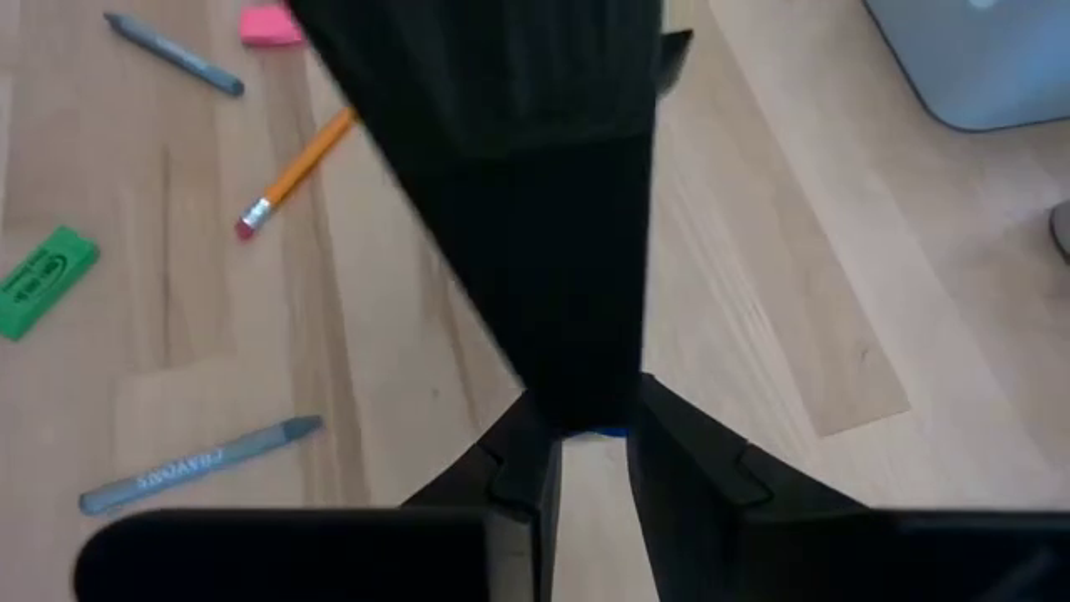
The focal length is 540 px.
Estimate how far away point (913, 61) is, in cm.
30.3
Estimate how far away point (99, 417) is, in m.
0.21
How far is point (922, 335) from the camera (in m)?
0.25
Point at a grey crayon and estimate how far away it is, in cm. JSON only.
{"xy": [254, 443], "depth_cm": 21.1}
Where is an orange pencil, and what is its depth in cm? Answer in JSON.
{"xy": [258, 211], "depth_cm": 24.6}
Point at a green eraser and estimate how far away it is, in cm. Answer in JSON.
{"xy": [50, 270], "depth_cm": 22.8}
